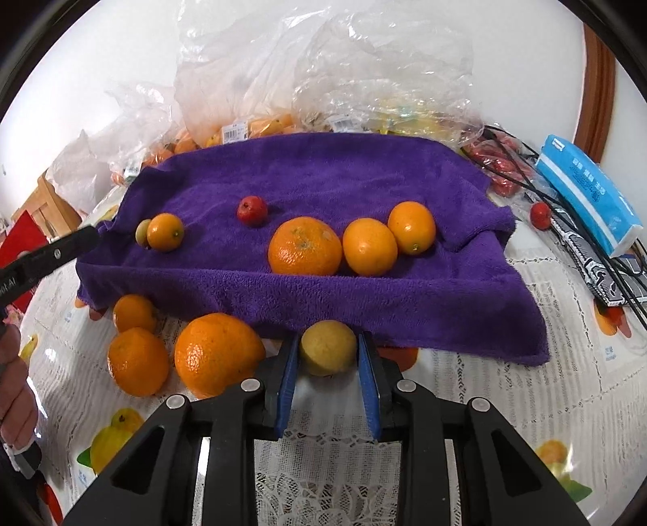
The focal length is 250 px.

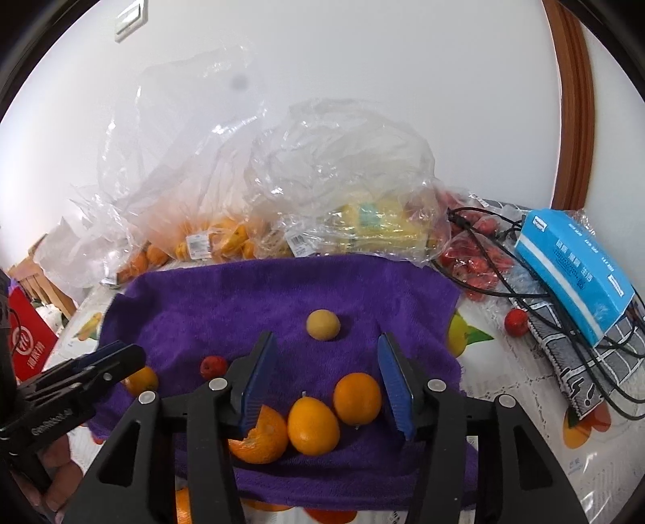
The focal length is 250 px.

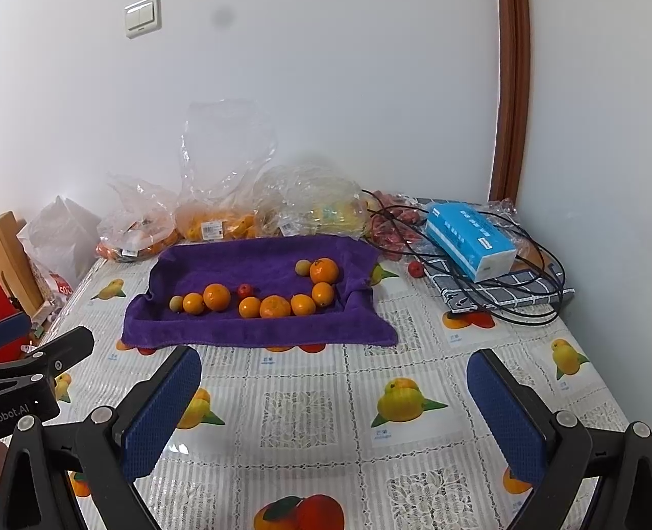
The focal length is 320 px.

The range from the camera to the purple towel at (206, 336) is 0.393m.
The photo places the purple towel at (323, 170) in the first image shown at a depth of 0.243m.
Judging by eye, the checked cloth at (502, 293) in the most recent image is 0.430m from the camera.
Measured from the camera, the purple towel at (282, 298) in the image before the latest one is 0.253m away.
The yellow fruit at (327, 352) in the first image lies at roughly 0.101m from the camera.
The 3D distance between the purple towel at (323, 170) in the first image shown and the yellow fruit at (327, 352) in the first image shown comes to 0.199m.
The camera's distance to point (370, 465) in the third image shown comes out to 0.259m.
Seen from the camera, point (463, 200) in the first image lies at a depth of 0.151m.
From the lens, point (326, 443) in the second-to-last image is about 0.123m away.
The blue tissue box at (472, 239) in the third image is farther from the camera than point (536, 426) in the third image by 0.389m.
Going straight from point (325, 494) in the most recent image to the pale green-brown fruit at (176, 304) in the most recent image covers 0.344m.
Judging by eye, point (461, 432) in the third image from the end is 0.059m from the camera.
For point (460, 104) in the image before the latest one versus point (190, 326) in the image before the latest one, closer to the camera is point (190, 326) in the image before the latest one.
